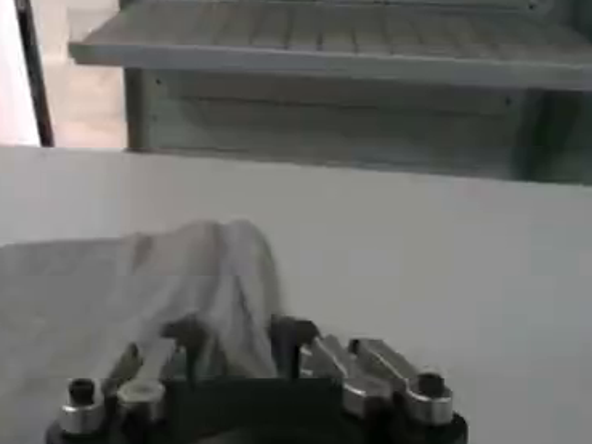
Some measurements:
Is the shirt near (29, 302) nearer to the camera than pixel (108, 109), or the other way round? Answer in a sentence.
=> The shirt near (29, 302) is nearer the lens.
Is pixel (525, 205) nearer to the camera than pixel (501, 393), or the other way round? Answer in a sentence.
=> Pixel (501, 393) is nearer the lens.
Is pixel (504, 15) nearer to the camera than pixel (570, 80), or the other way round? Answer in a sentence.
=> Pixel (570, 80) is nearer the lens.
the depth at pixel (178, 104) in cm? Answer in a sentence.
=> The depth is 126.5 centimetres.
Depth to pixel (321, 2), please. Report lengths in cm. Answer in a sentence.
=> Its depth is about 113.9 centimetres.
